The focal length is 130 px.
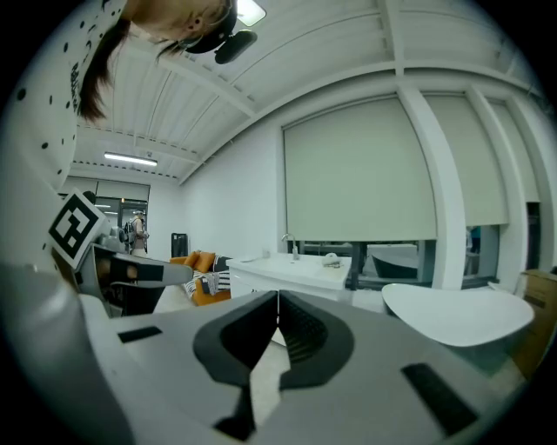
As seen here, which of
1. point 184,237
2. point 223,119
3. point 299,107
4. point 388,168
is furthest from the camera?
point 184,237

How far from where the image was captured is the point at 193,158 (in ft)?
8.322

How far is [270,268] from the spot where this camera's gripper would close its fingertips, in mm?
868

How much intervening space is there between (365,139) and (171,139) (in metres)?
3.272

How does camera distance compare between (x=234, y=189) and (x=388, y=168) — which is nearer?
(x=388, y=168)

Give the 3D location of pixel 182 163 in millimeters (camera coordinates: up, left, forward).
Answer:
(1569, 2623, 2865)

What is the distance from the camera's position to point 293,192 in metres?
1.550

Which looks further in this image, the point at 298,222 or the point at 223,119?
the point at 223,119

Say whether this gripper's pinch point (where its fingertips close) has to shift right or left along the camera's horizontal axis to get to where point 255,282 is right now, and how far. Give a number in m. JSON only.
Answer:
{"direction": "left", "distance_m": 0.189}

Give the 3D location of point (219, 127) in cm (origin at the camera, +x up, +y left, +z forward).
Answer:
(165.9, 105.5, 187.5)

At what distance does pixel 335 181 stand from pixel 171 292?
2962 millimetres

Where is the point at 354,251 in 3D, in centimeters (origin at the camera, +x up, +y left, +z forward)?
(-28.8, -72.7, 116.8)

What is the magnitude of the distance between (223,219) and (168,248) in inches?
114.68

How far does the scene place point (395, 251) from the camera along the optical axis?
2011 mm

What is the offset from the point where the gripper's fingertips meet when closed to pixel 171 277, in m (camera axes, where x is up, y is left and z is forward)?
(-0.017, 0.132, 0.024)

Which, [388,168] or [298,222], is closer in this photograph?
[388,168]

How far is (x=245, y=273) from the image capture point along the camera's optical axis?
1035mm

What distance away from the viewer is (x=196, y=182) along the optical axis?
301.0 centimetres

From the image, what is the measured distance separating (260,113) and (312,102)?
28.05 inches

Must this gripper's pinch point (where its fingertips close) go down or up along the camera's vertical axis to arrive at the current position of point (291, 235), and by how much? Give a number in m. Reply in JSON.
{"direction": "down", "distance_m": 0.078}

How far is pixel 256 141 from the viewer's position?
1.732m

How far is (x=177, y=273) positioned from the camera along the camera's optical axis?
14.0cm

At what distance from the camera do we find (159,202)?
321.0 cm

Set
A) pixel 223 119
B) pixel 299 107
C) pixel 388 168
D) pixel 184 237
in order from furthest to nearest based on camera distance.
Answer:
1. pixel 184 237
2. pixel 223 119
3. pixel 299 107
4. pixel 388 168

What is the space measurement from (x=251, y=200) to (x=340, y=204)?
43.71 inches

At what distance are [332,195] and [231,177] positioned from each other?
5.231 ft

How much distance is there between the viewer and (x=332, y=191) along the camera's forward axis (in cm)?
128.4
